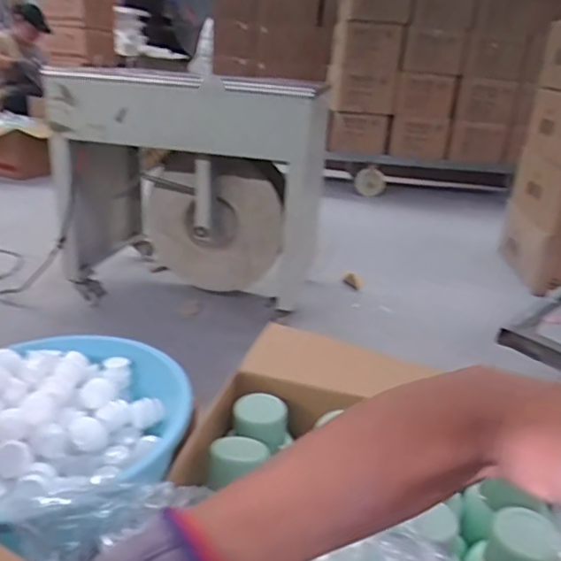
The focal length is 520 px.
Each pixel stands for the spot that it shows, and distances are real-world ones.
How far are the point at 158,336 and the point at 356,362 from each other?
89.5 centimetres

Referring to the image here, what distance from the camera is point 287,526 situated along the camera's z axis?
261mm

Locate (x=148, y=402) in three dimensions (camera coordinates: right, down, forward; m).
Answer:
(-0.196, 0.180, 0.776)

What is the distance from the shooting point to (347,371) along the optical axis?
109.6cm

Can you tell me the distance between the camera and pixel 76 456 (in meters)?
0.716

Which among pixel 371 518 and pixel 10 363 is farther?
pixel 10 363

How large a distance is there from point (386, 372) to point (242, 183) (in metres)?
0.803

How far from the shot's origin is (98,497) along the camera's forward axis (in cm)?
49.3

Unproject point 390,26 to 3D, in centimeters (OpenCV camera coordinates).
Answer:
(49.0, -112.8, 233.2)

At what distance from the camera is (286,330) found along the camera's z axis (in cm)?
109.1

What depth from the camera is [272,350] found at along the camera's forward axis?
1.102 meters

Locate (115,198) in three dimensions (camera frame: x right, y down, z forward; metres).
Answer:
(-0.608, -0.302, 1.932)

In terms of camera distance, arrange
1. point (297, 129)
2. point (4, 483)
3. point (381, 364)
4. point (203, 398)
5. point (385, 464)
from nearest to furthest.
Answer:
1. point (385, 464)
2. point (4, 483)
3. point (381, 364)
4. point (297, 129)
5. point (203, 398)

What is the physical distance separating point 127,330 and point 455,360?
1.126 metres

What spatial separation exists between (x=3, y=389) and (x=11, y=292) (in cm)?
112.7

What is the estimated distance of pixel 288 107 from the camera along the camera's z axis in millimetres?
1408

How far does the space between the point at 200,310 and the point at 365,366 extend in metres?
0.855

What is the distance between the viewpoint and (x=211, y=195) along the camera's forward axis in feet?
5.257

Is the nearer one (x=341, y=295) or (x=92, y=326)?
(x=92, y=326)

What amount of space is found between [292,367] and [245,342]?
57.5cm

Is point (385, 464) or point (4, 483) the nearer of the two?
point (385, 464)

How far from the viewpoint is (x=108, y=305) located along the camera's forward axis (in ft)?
5.799

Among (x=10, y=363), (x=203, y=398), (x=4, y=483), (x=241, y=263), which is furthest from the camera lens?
(x=241, y=263)
